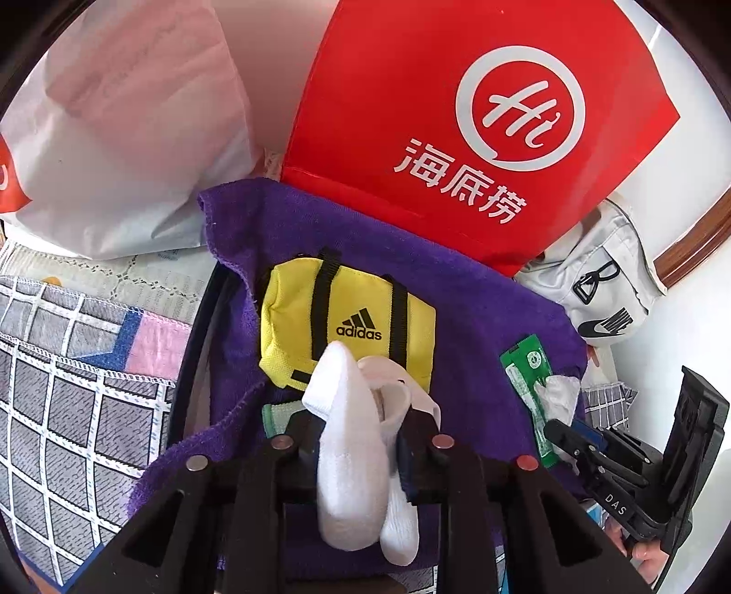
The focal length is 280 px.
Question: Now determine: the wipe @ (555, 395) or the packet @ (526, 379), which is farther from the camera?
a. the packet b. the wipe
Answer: a

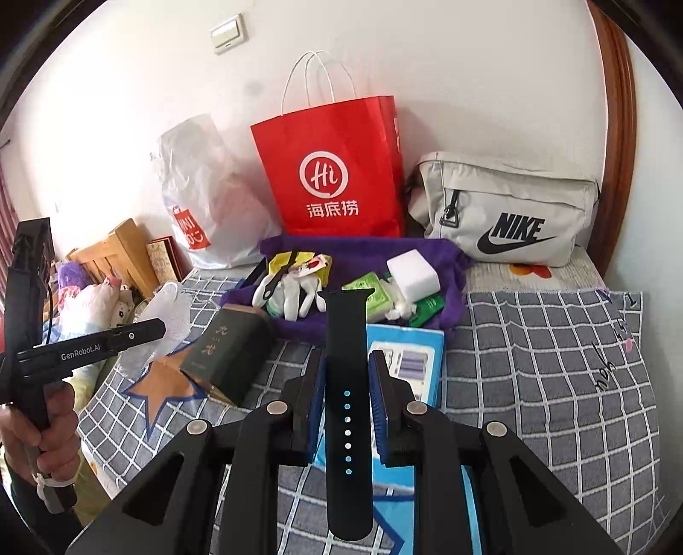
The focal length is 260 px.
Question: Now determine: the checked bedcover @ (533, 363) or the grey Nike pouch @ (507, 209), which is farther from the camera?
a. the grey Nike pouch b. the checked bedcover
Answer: a

